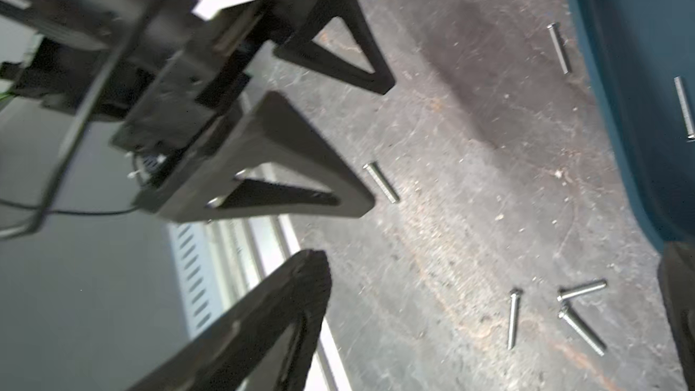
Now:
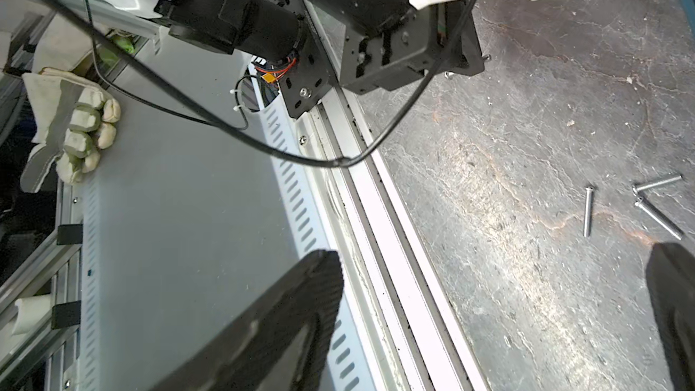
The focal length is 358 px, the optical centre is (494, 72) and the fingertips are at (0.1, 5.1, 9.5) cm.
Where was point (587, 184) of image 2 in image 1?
[513, 288]
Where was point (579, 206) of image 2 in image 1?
[505, 312]
